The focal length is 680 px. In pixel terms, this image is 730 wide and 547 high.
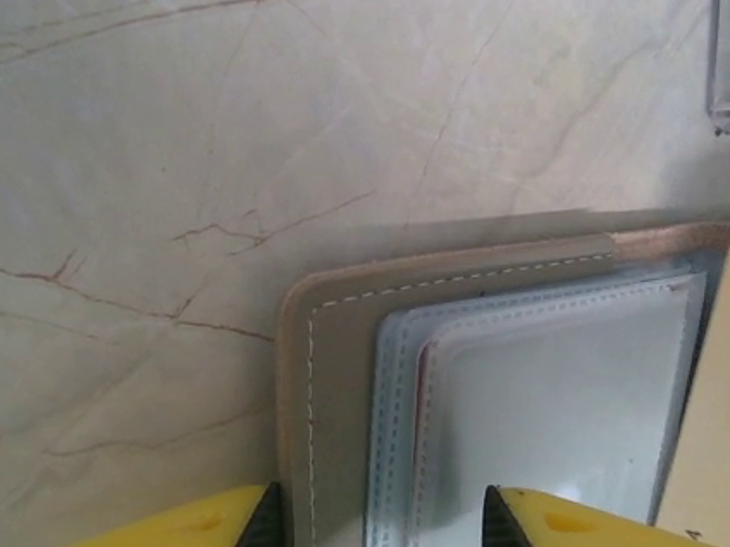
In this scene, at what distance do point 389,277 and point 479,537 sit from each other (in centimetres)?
4.6

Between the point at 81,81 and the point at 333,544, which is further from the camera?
the point at 333,544

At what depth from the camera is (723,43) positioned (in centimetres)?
11.5

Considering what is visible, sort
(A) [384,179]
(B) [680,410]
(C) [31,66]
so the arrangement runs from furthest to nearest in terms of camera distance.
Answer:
(B) [680,410] > (A) [384,179] > (C) [31,66]

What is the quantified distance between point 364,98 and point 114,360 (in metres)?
0.045

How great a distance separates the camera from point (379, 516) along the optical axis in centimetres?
9.5

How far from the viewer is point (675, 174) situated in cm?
12.0

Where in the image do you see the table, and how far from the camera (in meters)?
[97, 196], 0.076 meters

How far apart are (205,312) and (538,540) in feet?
0.156

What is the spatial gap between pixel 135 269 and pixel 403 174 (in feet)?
0.123

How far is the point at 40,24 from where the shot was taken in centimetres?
6.9

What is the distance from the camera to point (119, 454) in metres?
0.086

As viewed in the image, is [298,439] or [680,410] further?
[680,410]

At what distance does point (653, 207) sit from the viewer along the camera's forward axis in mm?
119

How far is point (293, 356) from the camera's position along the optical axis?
8.6cm

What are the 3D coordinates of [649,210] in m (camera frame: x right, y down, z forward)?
(0.051, -0.011, 0.119)

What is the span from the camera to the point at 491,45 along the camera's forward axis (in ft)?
0.309

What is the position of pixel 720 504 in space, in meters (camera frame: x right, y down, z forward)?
(0.064, 0.042, 0.120)
